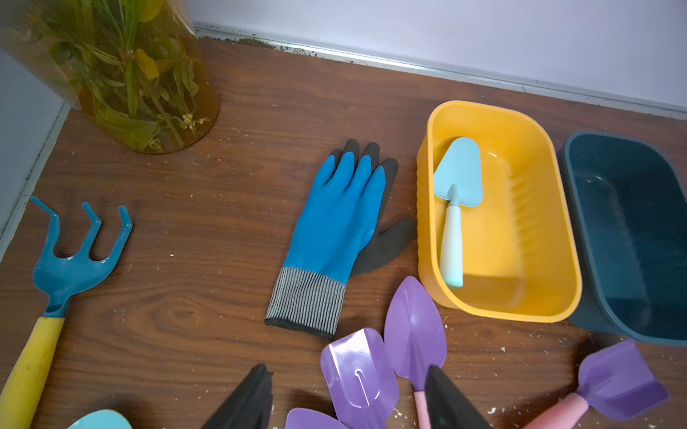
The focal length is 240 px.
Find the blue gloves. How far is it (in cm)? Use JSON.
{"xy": [342, 215], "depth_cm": 29.6}
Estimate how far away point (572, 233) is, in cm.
26.9
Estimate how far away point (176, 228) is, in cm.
28.5
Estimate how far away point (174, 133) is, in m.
0.295
